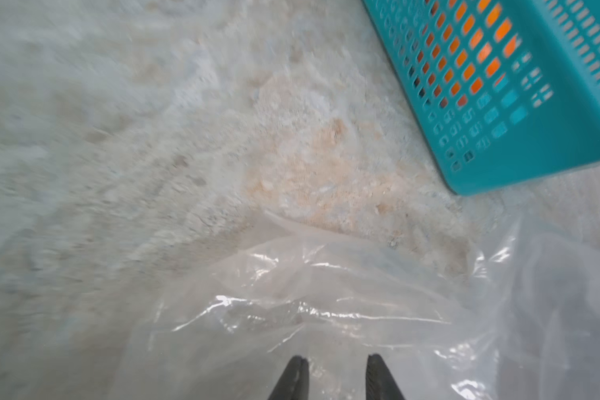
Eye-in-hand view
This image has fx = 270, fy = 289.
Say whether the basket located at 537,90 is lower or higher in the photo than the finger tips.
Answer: Higher.
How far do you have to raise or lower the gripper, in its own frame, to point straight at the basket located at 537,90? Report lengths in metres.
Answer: Up: 0.079 metres.
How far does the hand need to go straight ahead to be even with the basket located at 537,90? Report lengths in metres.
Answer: 0.086 metres.
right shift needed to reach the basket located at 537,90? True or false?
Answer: True.
